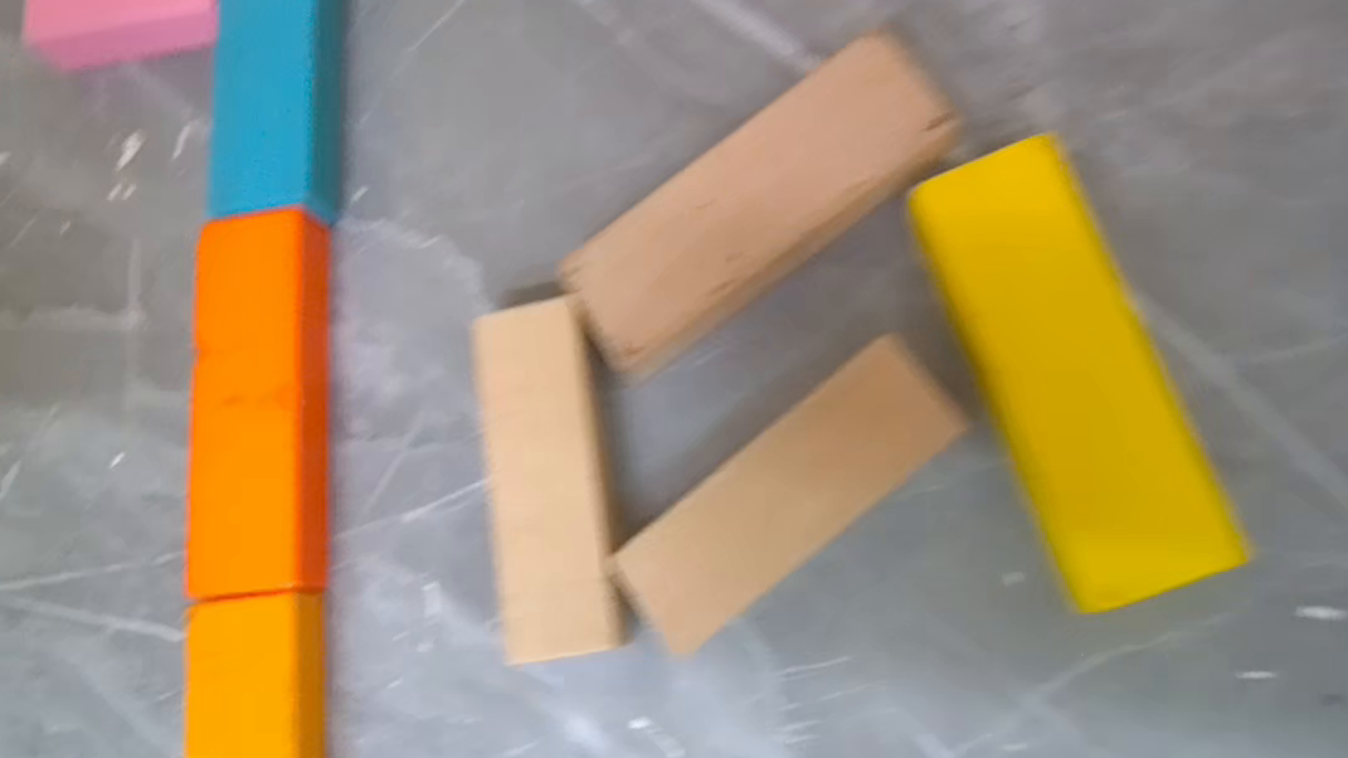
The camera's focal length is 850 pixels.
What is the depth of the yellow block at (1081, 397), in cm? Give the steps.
True size ≈ 9.1 cm
Opposite edges: (976, 160), (1168, 592)
Size in pixels = √((1168 - 976)² + (592 - 160)²) = 473 px
Depth = focal length × true size / size in pixels = 850 × 9.1 / 473 = 16.4 cm
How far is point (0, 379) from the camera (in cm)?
24.0
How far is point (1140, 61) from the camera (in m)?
0.20
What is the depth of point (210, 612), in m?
0.20
